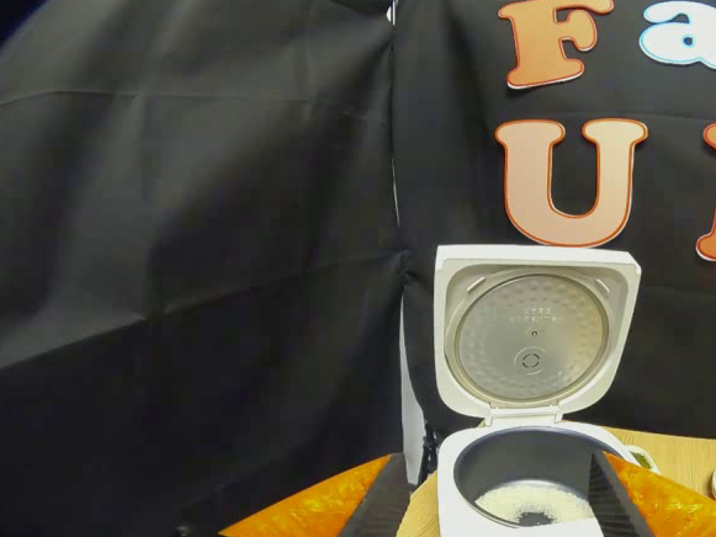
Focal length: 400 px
Q1. Seen from the camera, which is farther off, pixel column 216, row 206 or pixel column 423, row 404?
A1. pixel column 423, row 404

Q2. what is distance of pixel column 590, row 255 to the camera
Use m.
A2. 0.371 m

Q3. How far from the camera would you say pixel column 707, row 477 is? Use m.
A3. 0.354 m

Q4. Depth of pixel column 415, row 111 from the viewer? Use m.
A4. 0.928 m

Q5. How far is pixel column 707, row 477 from pixel column 216, row 206? Use m.
A5. 0.960 m

Q6. Find the real distance, not the image one, between pixel column 344, row 54 and pixel column 423, row 404. Use m.
A6. 1.076 m

Q7. Determine the distance from pixel column 415, row 111 to pixel column 509, row 145. Use m.
A7. 0.276 m

Q8. I need to know if pixel column 344, row 54 is closer than 0.51 m to the camera. Reply YES or NO.
A8. NO

